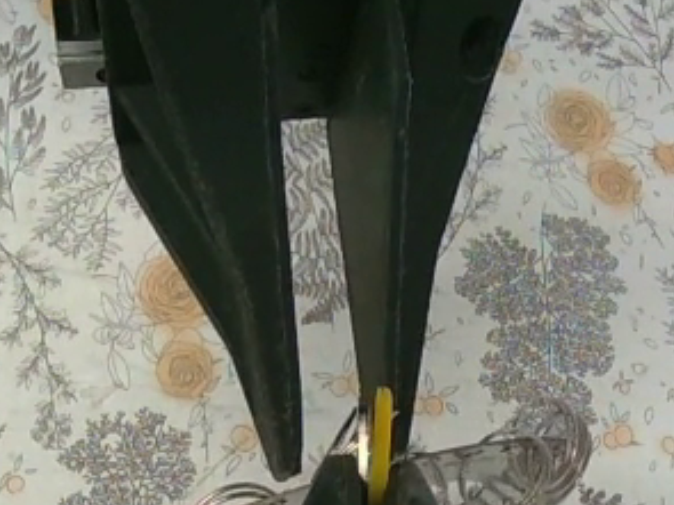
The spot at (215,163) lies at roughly 5.6 inches from the camera.
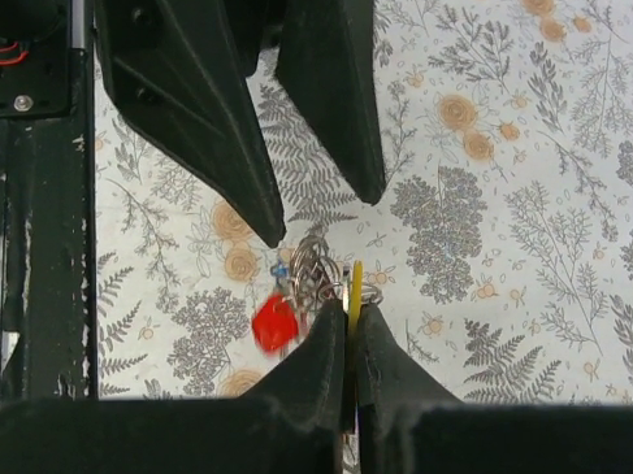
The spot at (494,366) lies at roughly 16.3 inches from the camera.
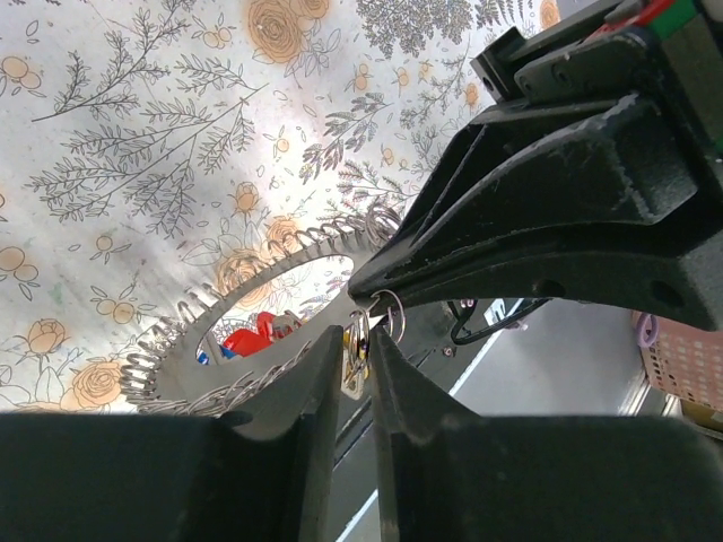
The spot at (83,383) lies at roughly 9.8 inches from the camera.
